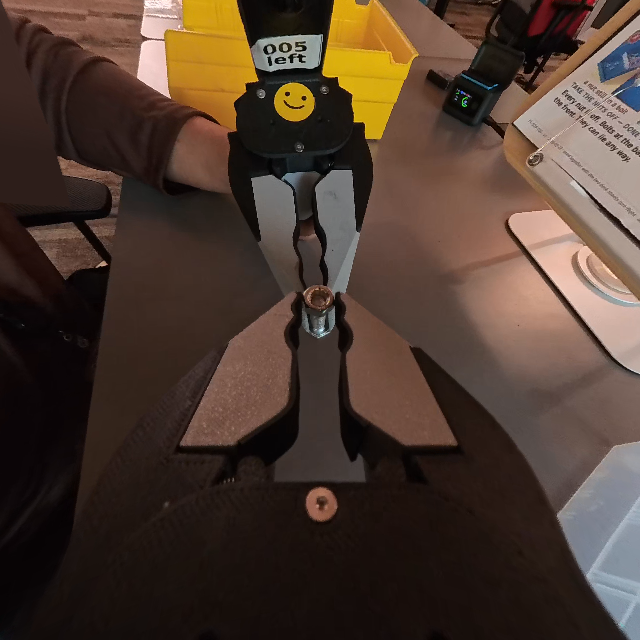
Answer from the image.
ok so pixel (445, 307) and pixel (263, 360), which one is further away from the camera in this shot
pixel (445, 307)

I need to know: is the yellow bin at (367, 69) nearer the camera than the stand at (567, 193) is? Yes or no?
no

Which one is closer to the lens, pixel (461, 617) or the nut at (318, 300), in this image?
pixel (461, 617)

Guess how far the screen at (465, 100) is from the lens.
45.2 centimeters

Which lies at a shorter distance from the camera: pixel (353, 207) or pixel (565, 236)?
pixel (353, 207)

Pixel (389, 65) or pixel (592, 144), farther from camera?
pixel (389, 65)

